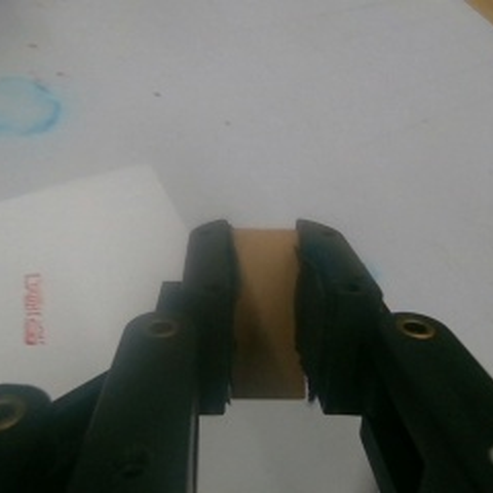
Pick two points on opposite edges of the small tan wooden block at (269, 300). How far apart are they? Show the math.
Physical span: about 3.6 cm
Endpoints: (269, 231), (269, 397)
Span in pixels = 397 - 231 = 166 px
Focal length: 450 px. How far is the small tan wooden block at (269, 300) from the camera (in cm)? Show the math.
Depth = focal length * physical span / span in pixels = 450 * 3.6 / 166 = 9.8 cm
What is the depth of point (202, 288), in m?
0.08
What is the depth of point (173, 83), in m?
0.27
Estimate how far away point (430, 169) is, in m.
0.27
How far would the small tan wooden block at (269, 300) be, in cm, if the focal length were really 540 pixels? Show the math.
Depth = focal length * physical span / span in pixels = 540 * 3.6 / 166 = 11.7 cm
